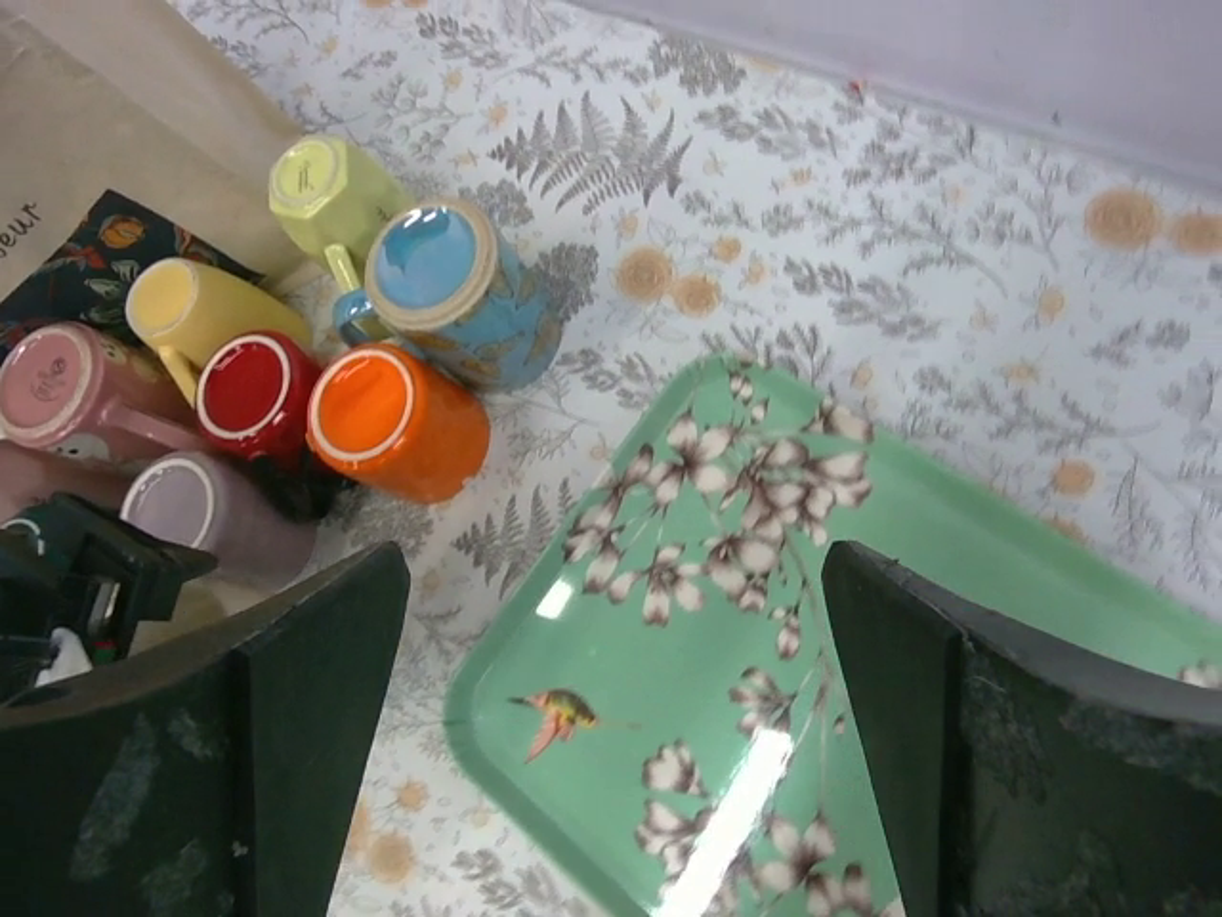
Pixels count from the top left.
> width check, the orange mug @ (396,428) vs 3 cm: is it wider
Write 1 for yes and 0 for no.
1
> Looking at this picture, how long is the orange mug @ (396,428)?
Roughly 11.2 cm.
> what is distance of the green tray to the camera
Roughly 42.2 cm.
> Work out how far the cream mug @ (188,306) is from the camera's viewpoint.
Roughly 47.6 cm.
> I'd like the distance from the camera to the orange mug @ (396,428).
Roughly 43.4 cm.
